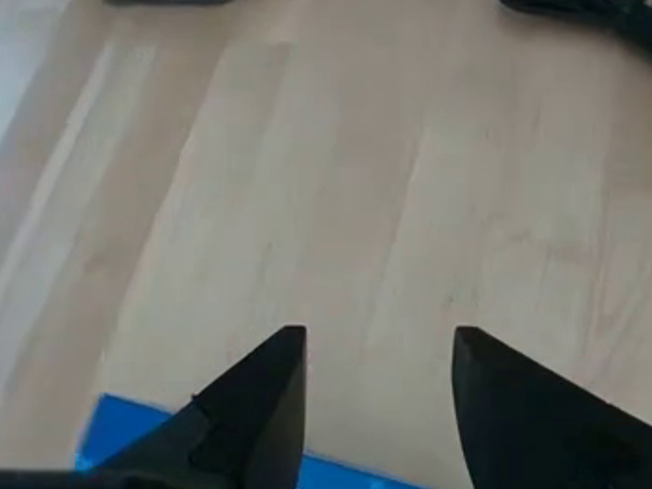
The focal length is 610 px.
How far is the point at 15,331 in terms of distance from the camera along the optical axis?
0.350m

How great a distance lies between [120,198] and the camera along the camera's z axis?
1.219 feet

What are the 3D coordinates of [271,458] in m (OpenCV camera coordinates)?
(-0.007, 0.028, 0.079)

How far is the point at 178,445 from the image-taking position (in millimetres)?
64

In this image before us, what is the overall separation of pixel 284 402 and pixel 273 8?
37.2 centimetres

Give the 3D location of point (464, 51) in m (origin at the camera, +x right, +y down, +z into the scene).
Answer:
(0.081, -0.113, 0.357)

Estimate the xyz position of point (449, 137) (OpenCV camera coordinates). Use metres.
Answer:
(0.068, -0.059, 0.336)

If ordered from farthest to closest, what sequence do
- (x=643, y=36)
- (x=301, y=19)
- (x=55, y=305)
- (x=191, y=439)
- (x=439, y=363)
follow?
(x=301, y=19) > (x=55, y=305) > (x=643, y=36) > (x=439, y=363) > (x=191, y=439)

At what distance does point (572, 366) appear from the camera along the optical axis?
0.272 m

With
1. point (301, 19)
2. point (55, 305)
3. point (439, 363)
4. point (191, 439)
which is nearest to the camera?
point (191, 439)

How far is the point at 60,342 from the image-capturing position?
1.115 feet

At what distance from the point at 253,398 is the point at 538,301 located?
0.238 m

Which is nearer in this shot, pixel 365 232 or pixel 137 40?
pixel 365 232

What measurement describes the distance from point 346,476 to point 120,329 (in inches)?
6.91

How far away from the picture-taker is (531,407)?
74mm

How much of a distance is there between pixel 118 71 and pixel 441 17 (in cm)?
22.0

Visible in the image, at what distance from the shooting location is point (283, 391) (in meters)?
0.082

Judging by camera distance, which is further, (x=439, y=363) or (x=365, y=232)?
(x=365, y=232)

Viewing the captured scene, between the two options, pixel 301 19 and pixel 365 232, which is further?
pixel 301 19

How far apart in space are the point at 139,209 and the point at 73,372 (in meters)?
0.101

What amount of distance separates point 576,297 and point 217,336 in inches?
7.08

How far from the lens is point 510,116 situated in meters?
0.332

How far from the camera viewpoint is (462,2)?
372 mm
